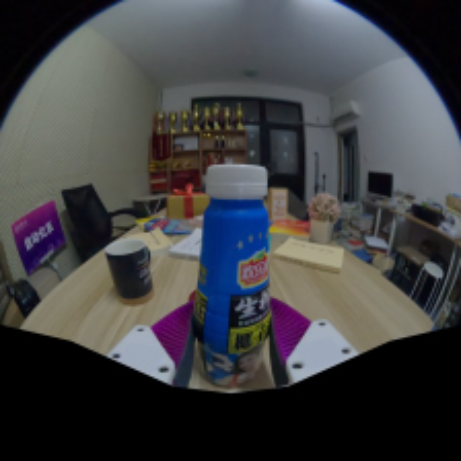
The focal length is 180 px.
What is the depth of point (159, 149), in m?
2.911
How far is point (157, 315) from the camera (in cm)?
24.9
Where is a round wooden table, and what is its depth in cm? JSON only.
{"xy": [124, 309], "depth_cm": 24.8}
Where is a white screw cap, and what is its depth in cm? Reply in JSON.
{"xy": [235, 182], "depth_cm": 8.9}
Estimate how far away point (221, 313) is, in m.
0.093
